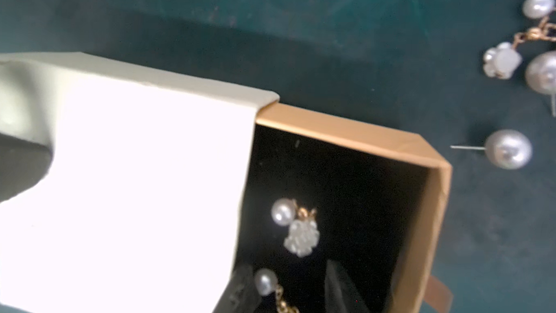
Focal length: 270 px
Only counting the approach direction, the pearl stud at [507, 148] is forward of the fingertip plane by 34 millimeters.
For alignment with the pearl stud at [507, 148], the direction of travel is right.
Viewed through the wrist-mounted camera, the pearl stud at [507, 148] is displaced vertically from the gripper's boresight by 31 millimeters up.
